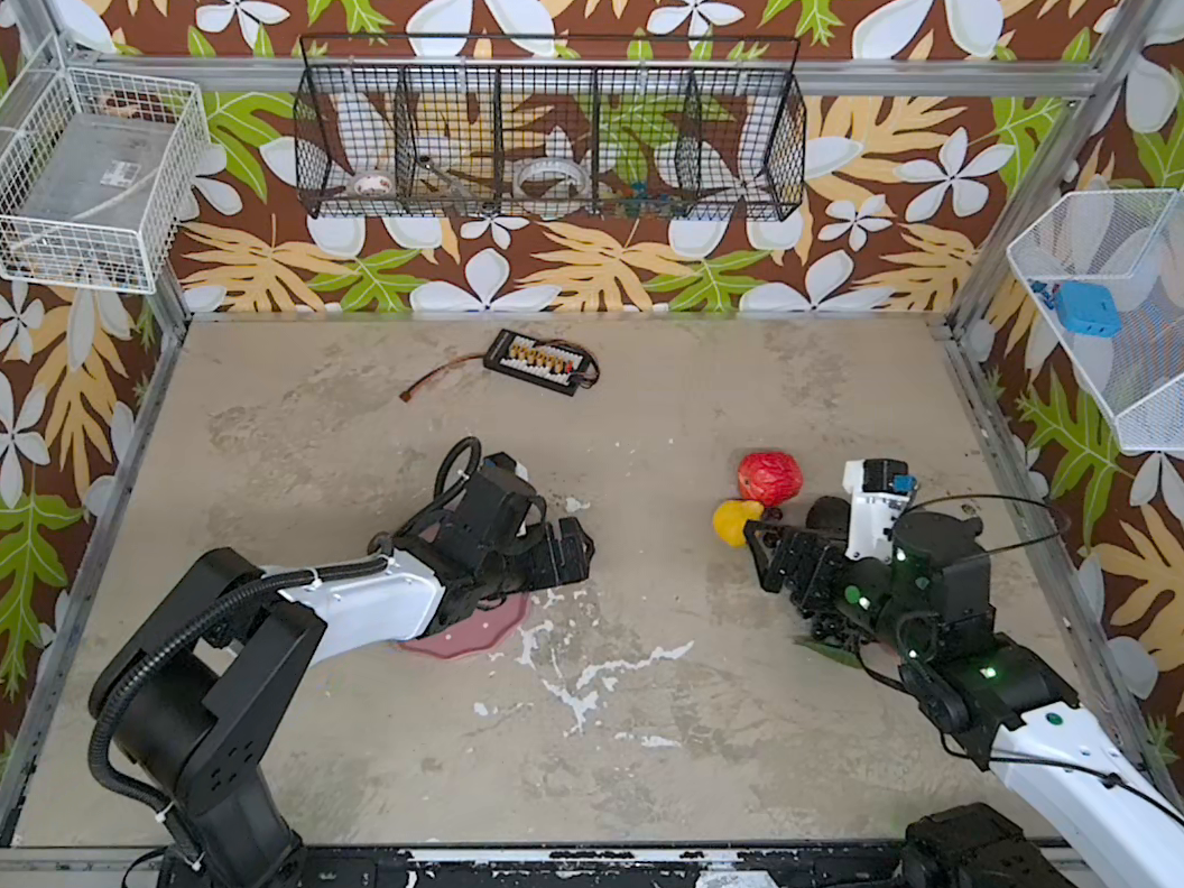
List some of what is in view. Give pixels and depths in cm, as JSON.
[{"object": "red apple", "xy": [774, 478], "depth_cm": 98.1}, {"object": "blue object in basket", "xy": [1084, 307], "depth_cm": 87.2}, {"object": "white wire basket", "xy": [76, 178], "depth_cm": 86.6}, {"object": "black wire basket", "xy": [404, 126], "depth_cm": 97.2}]
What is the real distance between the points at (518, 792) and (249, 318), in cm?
79.8
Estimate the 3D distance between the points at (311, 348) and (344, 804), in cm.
62.7
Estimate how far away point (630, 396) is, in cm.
114.3
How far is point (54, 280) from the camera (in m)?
0.81
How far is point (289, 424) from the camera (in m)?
1.10
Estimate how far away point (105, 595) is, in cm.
95.7
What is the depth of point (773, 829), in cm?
80.0
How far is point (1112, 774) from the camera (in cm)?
51.2
